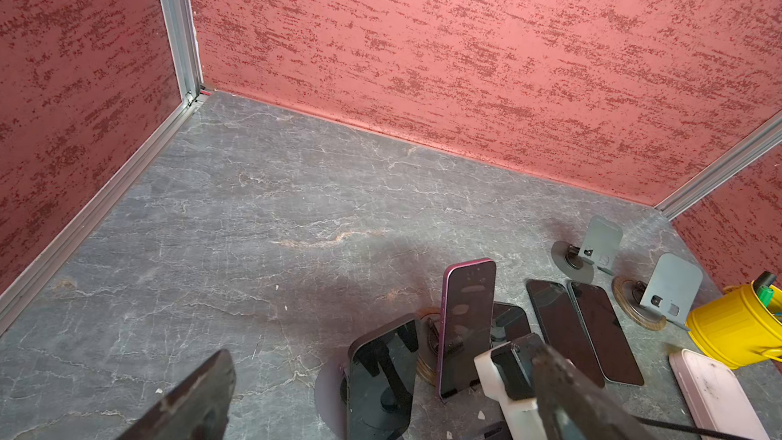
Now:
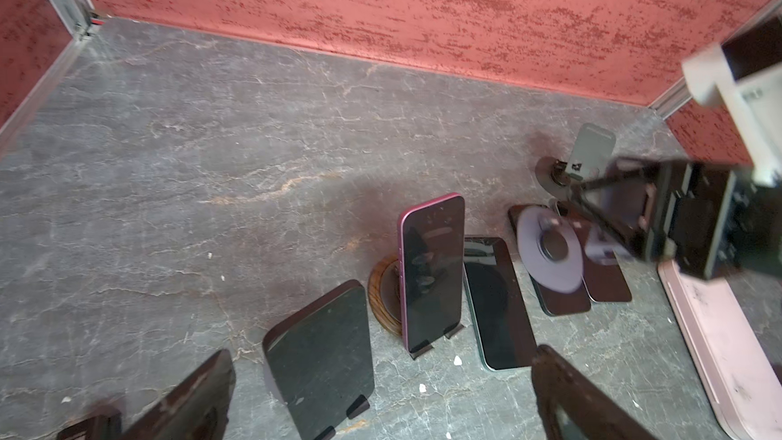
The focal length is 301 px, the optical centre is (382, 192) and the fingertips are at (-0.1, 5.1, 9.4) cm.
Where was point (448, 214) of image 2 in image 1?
[483, 275]
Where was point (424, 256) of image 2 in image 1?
[462, 307]
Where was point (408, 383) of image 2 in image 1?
[436, 428]
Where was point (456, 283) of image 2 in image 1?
[484, 340]
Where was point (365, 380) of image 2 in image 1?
[402, 417]
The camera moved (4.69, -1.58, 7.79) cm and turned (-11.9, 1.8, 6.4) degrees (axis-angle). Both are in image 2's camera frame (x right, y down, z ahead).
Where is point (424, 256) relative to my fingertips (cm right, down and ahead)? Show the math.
Same point in image 1: (462, 307)
Lens distortion: small
Without the rotation = (462, 307) rotated by (11.9, -1.8, -6.4) degrees = (456, 231)
Disparity in x = 456 - 424 = 32 px
Pixels from centre = 456 - 382 = 74 px
Depth = (focal length · move right - pixels from centre · move ahead) / disparity = (301 · 4.69 - 74 · 7.79) / 32 = (1411.69 - 576.46) / 32 = 835.23 / 32 = 26.1 cm
Right of the camera ≈ 3.6 cm
Down from the camera ≈ 5.2 cm
From the fingertips = (right, down, depth) - fingertips = (3.6, 5.2, 26.1) - (-0.1, 5.1, 9.4) = (3.7, 0.1, 16.7) cm
Between the fingers? no
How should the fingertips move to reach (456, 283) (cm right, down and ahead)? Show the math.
Same point in image 1: (484, 340)
Lens distortion: small, but non-square pixels can throw off triangulation
Estimated depth ≈ 30.1 cm
Right of the camera ≈ 7.4 cm
Down from the camera ≈ 8.5 cm
From the fingertips = (right, down, depth) - fingertips = (7.4, 8.5, 30.1) - (-0.1, 5.1, 9.4) = (7.5, 3.4, 20.7) cm
Between the fingers? no
